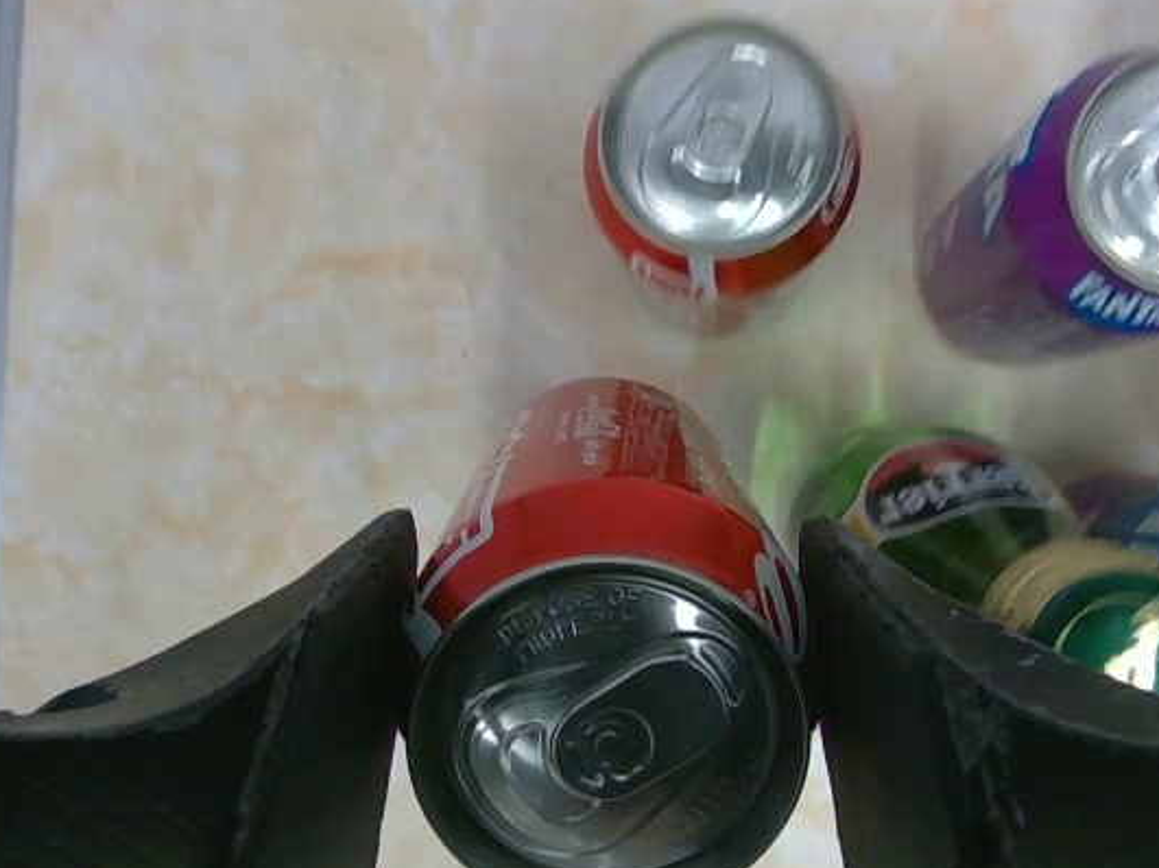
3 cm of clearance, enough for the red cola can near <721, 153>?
nope
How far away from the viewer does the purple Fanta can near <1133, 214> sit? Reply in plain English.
The picture puts the purple Fanta can near <1133, 214> at a depth of 17.8 cm.
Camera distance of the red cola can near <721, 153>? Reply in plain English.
Measured from the camera, the red cola can near <721, 153> is 18.7 cm away.
